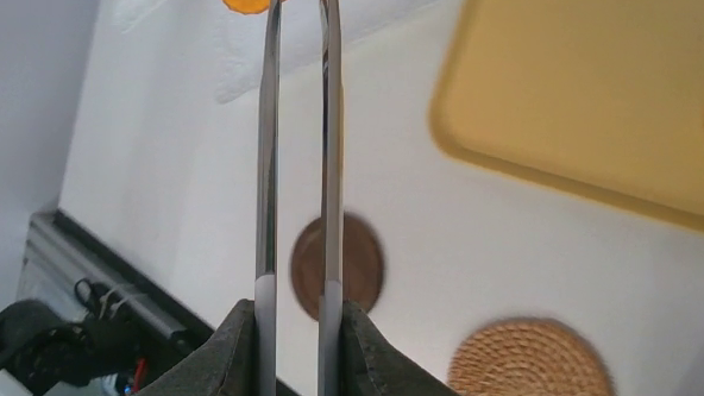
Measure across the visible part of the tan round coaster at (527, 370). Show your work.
True size ≈ 9.4 cm
Edges: (448, 369), (605, 369)
Size in pixels = 605 - 448 = 157 px
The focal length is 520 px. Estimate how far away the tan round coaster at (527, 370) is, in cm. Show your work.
Depth = focal length × true size / size in pixels = 520 × 9.4 / 157 = 31.1 cm
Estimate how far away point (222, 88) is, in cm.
47.1
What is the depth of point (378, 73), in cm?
38.9
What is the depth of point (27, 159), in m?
0.73
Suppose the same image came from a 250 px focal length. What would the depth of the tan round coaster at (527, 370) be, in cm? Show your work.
Depth = focal length × true size / size in pixels = 250 × 9.4 / 157 = 15.0 cm
